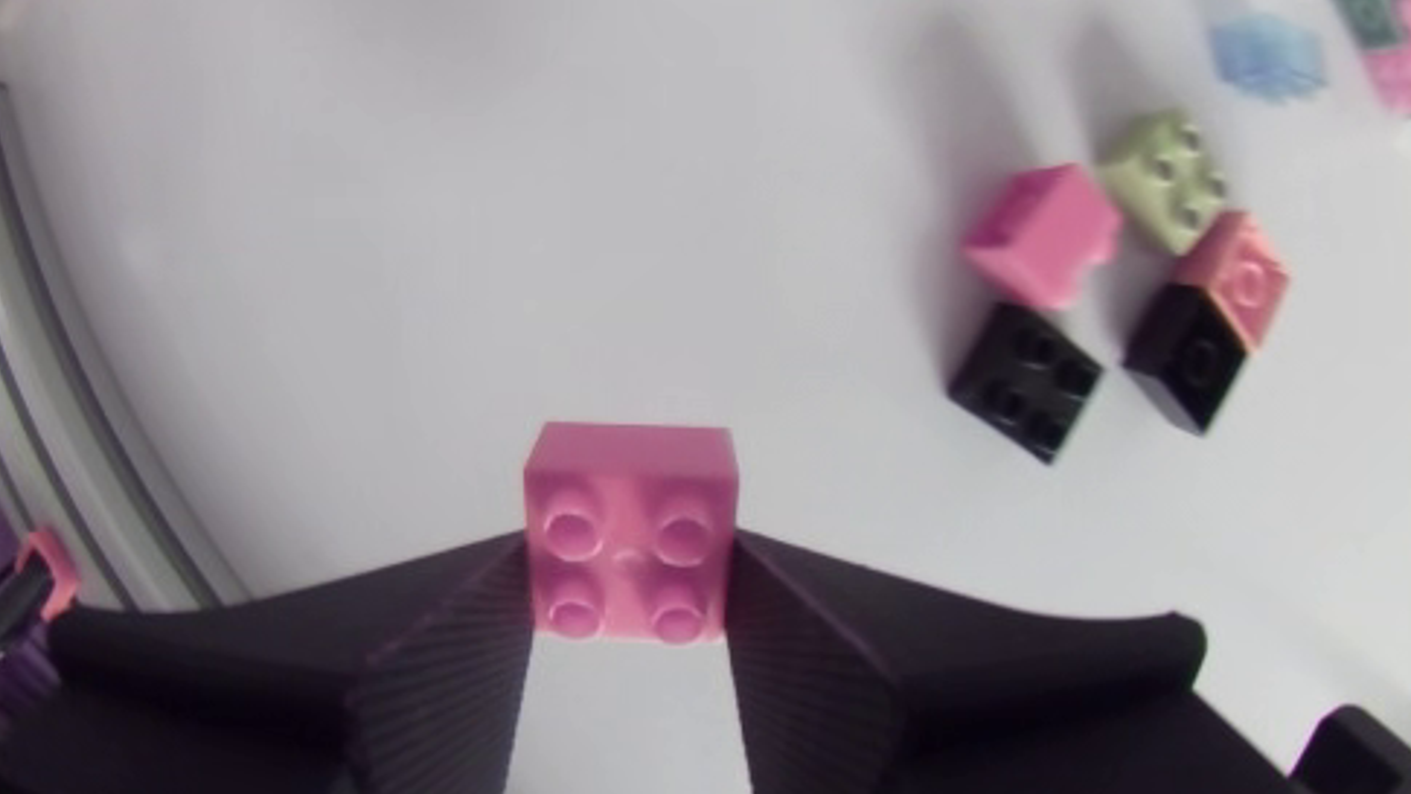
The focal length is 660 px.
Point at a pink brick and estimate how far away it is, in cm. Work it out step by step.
Pixel: (635, 530)
Opposite edges: (625, 639), (633, 427)
Apparent span = √((633 − 625)² + (639 − 427)²) = 212 px
Physical span ≈ 3.3 cm
Distance = focal length × physical span / apparent span = 660 × 3.3 / 212 = 10.3 cm
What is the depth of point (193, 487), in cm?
20.2
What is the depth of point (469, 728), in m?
0.067
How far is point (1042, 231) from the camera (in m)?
0.131
